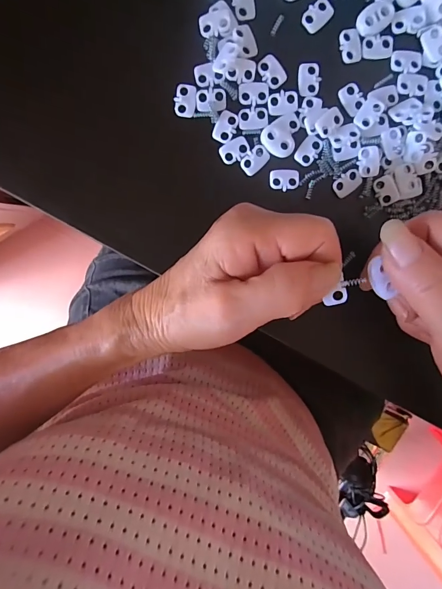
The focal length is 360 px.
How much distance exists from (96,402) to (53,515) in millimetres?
118

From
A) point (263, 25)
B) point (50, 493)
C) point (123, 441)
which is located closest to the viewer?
point (50, 493)

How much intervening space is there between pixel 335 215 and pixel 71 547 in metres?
0.226

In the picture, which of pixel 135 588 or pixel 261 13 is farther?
pixel 261 13

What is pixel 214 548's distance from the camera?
0.173m

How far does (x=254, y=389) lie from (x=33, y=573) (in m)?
0.217

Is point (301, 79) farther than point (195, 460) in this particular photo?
Yes

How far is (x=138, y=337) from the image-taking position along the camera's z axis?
19.9 cm

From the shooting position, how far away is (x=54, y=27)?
1.049 feet

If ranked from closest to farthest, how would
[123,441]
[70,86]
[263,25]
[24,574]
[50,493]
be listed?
1. [24,574]
2. [50,493]
3. [123,441]
4. [263,25]
5. [70,86]

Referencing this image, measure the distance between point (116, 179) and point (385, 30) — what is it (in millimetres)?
295

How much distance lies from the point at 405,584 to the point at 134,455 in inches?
53.48

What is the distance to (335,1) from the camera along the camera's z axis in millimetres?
218

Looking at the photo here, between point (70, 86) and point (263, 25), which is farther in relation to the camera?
point (70, 86)

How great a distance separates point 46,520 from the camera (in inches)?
6.07

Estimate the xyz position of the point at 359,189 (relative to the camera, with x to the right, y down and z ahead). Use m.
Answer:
(0.090, -0.069, 0.237)

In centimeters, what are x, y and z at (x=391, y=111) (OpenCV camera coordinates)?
(10.7, -11.5, 22.8)

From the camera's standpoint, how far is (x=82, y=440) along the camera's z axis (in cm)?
19.3

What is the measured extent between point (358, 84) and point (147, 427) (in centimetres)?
24.8

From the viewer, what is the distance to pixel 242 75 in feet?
0.732

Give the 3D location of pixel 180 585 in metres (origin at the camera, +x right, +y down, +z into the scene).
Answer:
(-0.018, 0.128, 0.159)

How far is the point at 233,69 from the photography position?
22.2 centimetres

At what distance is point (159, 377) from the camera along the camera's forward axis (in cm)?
30.7
